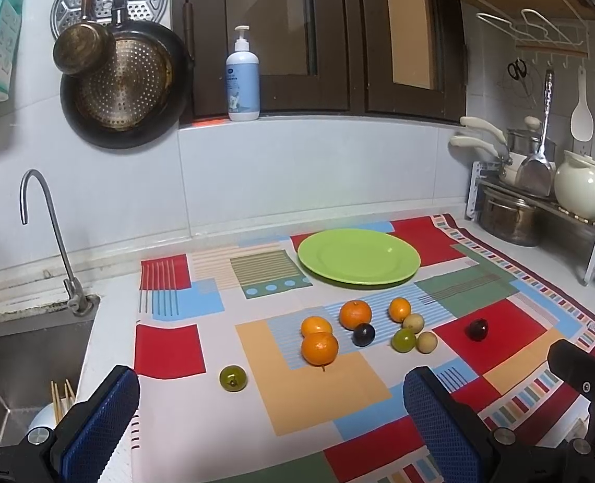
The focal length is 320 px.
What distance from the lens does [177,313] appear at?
421 millimetres

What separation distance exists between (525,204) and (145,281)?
80.9 centimetres

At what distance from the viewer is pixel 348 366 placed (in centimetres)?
33.2

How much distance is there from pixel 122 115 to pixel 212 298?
322 millimetres

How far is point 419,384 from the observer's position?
96 mm

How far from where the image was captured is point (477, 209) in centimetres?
77.0

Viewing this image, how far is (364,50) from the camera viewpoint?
622mm

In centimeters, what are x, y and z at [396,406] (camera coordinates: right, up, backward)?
(10.2, -15.9, -27.7)

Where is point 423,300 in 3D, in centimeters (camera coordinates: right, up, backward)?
(19.0, -8.4, -45.1)

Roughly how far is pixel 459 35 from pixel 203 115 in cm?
72.8

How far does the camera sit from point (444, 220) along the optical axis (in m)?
0.74

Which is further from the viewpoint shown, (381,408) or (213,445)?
(381,408)

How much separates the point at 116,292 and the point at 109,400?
46.9 cm

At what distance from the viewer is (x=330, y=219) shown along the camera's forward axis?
2.151 feet

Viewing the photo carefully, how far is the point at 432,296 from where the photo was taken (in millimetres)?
460

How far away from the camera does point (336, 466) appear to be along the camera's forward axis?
21.9cm

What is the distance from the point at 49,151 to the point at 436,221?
0.83 metres

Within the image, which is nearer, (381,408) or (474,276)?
(381,408)

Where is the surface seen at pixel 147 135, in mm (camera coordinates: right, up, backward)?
(-240, 180, -464)

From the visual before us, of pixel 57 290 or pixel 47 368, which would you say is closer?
pixel 47 368

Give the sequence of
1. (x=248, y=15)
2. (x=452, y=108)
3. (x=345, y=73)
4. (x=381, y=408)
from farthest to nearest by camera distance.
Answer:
(x=452, y=108) > (x=345, y=73) > (x=248, y=15) > (x=381, y=408)

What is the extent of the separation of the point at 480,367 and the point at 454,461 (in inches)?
12.53

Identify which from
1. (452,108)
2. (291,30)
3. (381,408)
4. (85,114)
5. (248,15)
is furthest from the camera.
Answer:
(452,108)
